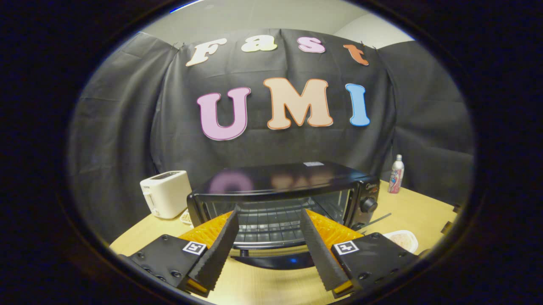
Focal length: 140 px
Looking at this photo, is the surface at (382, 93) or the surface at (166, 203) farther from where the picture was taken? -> surface at (382, 93)
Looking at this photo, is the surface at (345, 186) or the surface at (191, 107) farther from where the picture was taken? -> surface at (191, 107)
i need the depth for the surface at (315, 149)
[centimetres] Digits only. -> 67.8
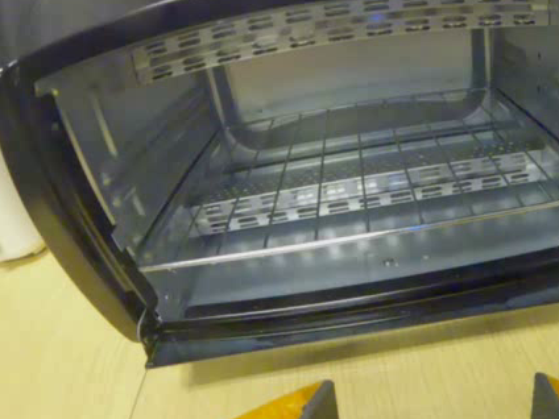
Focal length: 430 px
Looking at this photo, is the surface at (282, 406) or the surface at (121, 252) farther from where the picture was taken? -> surface at (121, 252)
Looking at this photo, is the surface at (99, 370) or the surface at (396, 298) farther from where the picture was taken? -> surface at (99, 370)
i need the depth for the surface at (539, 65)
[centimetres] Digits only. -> 23.3
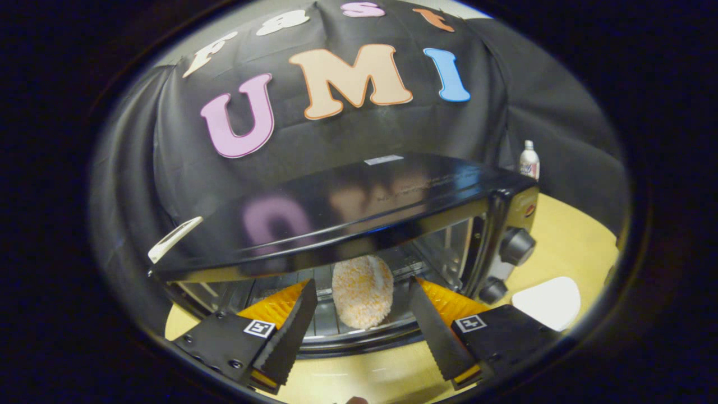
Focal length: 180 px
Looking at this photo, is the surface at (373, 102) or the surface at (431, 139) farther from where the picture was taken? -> surface at (431, 139)
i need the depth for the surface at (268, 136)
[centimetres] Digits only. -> 45.1
